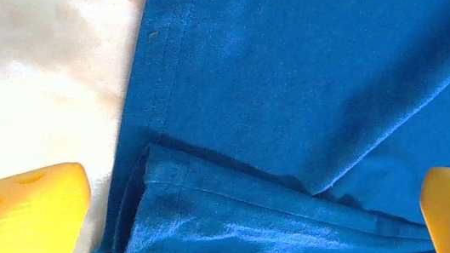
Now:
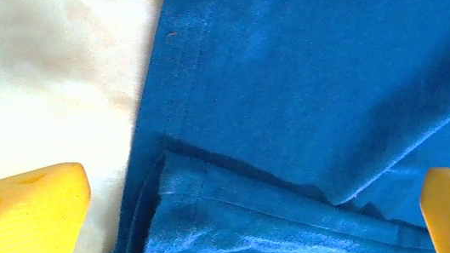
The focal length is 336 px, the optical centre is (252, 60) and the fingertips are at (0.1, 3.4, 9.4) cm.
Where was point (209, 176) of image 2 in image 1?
[191, 167]
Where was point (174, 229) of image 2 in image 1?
[159, 216]
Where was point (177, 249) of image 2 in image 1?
[162, 235]
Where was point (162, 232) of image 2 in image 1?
[148, 219]
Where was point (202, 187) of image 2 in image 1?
[186, 177]
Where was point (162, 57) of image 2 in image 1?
[144, 55]
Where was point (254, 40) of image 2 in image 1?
[231, 39]
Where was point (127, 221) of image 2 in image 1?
[114, 212]
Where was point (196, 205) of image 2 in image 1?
[179, 194]
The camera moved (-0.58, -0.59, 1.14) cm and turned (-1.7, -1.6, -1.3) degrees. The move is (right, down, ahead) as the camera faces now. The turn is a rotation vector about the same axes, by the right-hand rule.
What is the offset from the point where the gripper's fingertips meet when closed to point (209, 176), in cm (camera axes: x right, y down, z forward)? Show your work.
Same point in image 1: (191, 167)
Lens distortion: small
Corrected for the turn = (191, 167) rotated by (1.7, 1.6, 1.3) degrees = (199, 154)
Parallax in y = 154 - 176 = -22 px
Pixels from centre = 154 - 60 = 94 px
Depth = (focal length * move down - pixels from centre * move ahead) / parallax = (336 * (-0.59) - 94 * 1.14) / (-22) = (-198.24 - 107.16) / (-22) = -305.4 / (-22) = 13.9 cm
Right of the camera = (x - centre x) * depth / focal length = (209 - 252) * 13.9 / 336 = -1.8 cm
Down from the camera = (y - centre y) * depth / focal length = (176 - 60) * 13.9 / 336 = 4.8 cm
From the fingertips = (right, down, depth) - fingertips = (-1.8, 4.8, 13.9) - (0.1, 3.4, 9.4) = (-1.9, 1.4, 4.5) cm
Between the fingers? no
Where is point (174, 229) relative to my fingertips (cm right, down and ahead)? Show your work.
Same point in image 1: (159, 216)
Lens distortion: small
Corrected for the turn = (159, 216) rotated by (1.7, 1.6, 1.3) degrees = (167, 201)
Parallax in y = 201 - 229 = -28 px
Pixels from centre = 201 - 60 = 141 px
Depth = (focal length * move down - pixels from centre * move ahead) / parallax = (336 * (-0.59) - 141 * 1.14) / (-28) = (-198.24 - 160.74) / (-28) = -358.98 / (-28) = 12.8 cm
Right of the camera = (x - centre x) * depth / focal length = (174 - 252) * 12.8 / 336 = -3.0 cm
Down from the camera = (y - centre y) * depth / focal length = (229 - 60) * 12.8 / 336 = 6.4 cm
From the fingertips = (right, down, depth) - fingertips = (-3.0, 6.4, 12.8) - (0.1, 3.4, 9.4) = (-3.1, 3.0, 3.4) cm
Between the fingers? no
